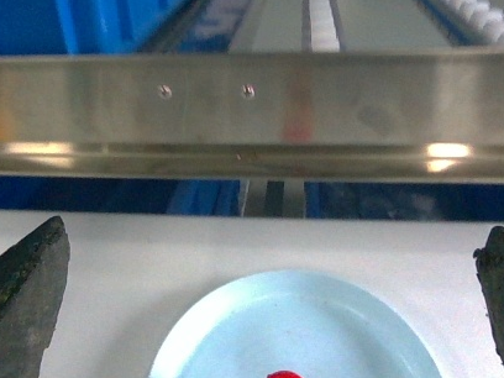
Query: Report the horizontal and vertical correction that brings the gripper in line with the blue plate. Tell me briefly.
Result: Adjust 54mm right and 231mm down.
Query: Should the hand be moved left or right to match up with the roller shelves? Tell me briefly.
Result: My answer: right.
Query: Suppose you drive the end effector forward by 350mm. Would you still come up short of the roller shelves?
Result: no
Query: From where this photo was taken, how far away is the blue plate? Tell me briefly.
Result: It's about 353mm away.
